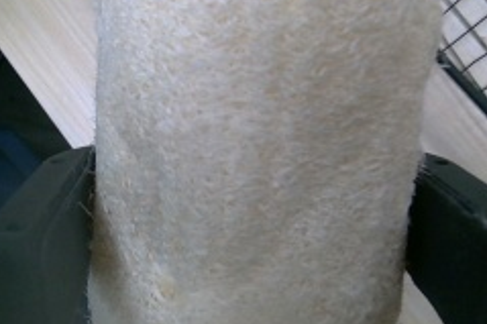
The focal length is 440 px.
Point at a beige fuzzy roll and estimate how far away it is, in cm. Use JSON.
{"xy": [267, 33], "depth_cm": 6.1}
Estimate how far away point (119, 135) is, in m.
0.074
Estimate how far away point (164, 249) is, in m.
0.074
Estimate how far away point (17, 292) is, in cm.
6.8
